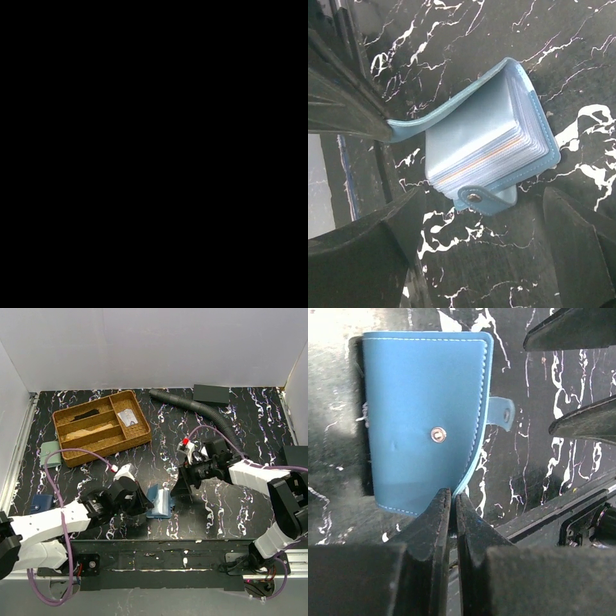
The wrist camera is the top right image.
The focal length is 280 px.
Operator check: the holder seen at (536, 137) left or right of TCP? Right!
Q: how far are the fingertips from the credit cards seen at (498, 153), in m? Roughly 0.034 meters.
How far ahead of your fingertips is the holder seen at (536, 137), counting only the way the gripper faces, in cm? Around 3.9 centimeters to go.
